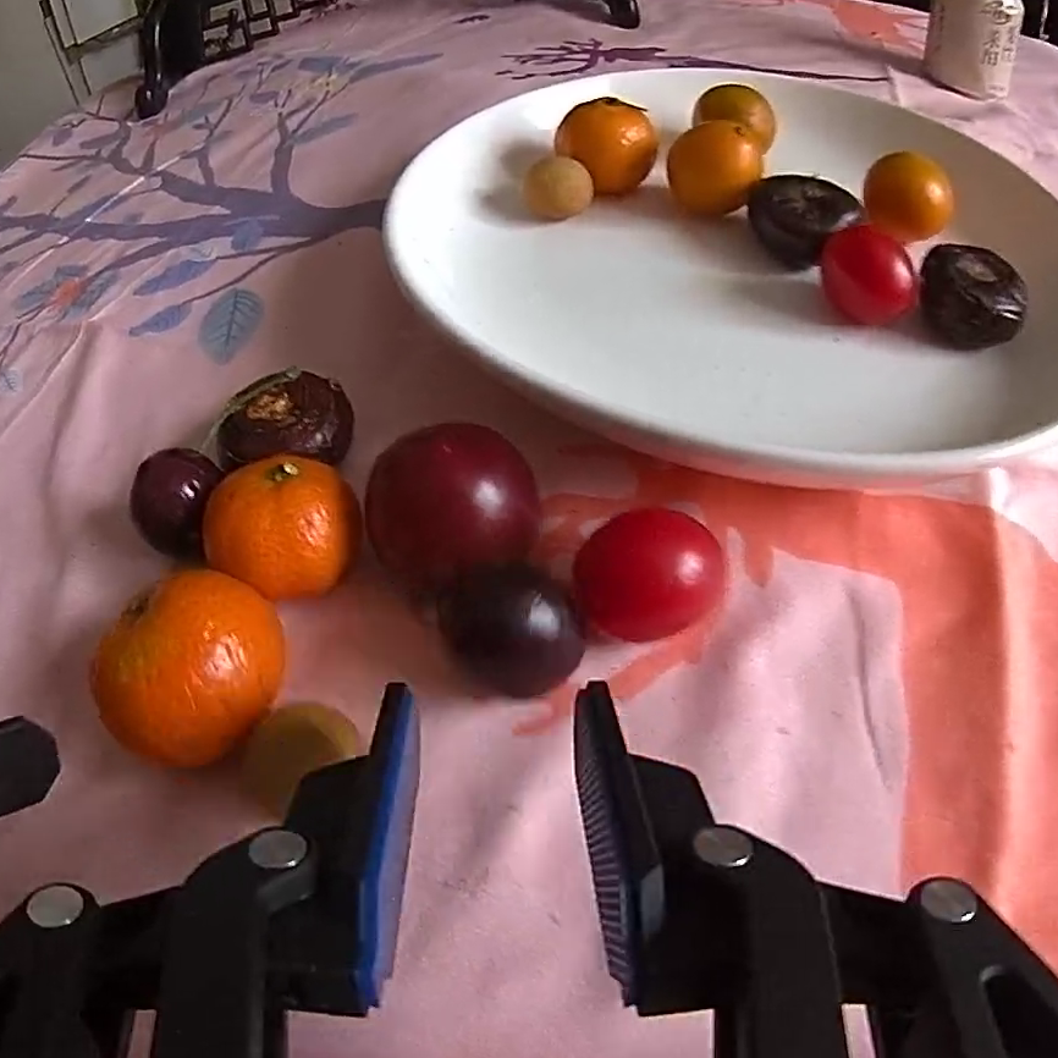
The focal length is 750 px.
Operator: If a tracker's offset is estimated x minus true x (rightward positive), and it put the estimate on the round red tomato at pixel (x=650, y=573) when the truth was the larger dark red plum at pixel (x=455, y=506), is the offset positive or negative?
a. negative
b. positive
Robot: b. positive
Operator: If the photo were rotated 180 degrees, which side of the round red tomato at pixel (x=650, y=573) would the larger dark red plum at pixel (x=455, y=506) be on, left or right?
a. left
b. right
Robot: b. right
